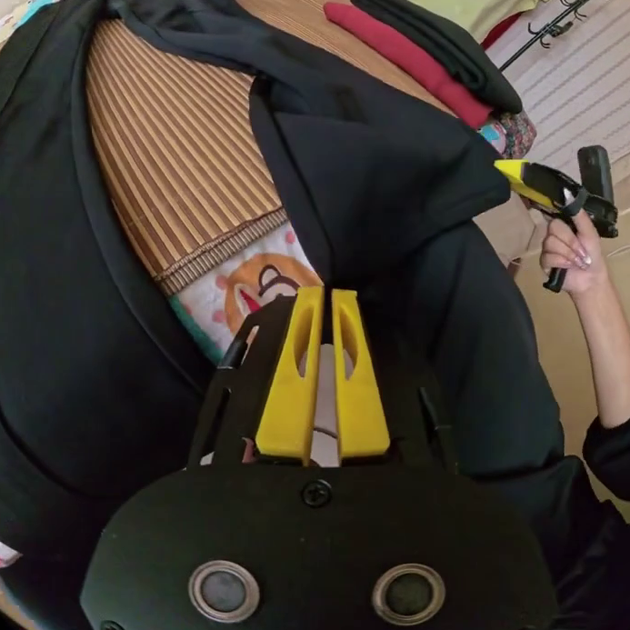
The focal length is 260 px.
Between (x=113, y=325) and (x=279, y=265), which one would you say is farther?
(x=279, y=265)

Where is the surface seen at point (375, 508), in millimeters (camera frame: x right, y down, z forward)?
(12, 41, 45)

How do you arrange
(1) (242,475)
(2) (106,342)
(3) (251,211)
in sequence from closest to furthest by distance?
(1) (242,475) → (2) (106,342) → (3) (251,211)

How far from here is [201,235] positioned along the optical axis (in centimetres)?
14.0

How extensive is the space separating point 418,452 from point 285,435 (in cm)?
3.6

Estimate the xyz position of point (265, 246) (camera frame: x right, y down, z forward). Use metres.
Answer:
(-0.032, -0.043, 0.158)

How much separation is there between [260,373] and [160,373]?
0.08 metres

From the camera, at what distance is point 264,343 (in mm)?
94

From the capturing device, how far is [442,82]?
0.906 feet

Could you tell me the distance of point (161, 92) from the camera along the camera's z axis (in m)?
0.14

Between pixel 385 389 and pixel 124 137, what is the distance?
220mm

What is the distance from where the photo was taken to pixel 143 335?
119 mm

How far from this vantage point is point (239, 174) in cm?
15.3

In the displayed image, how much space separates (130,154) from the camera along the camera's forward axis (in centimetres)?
12.7

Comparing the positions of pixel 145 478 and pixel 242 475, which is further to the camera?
pixel 145 478

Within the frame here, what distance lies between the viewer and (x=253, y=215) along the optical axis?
0.501 ft

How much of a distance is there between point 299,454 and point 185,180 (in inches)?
6.44

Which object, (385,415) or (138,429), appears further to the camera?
(138,429)

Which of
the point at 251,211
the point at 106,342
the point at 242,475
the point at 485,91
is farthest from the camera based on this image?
the point at 485,91

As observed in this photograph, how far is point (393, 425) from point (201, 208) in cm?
15.2

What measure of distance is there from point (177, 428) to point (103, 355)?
5.6 centimetres

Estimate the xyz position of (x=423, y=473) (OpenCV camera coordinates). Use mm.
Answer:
(24, 37, 51)

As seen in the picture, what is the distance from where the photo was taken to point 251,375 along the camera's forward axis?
82mm
